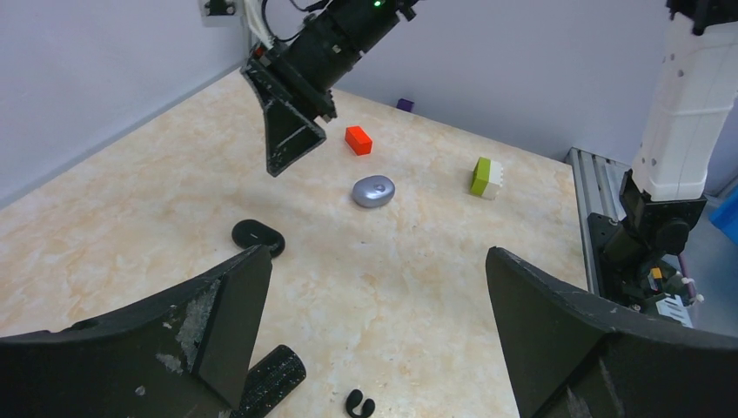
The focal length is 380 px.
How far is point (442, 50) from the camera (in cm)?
74.2
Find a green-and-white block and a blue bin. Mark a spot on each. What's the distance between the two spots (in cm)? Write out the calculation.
Green-and-white block: at (487, 171), depth ≈ 60.8 cm
Blue bin: at (721, 219), depth ≈ 64.5 cm
Offset across the image ≈ 42.5 cm
Depth offset = 64.5 − 60.8 = 3.7 cm
Straight-line distance = √(offset across the image² + depth offset²) = √(42.5² + 3.7²) = 42.7 cm
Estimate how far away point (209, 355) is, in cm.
9.7
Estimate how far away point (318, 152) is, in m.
0.618
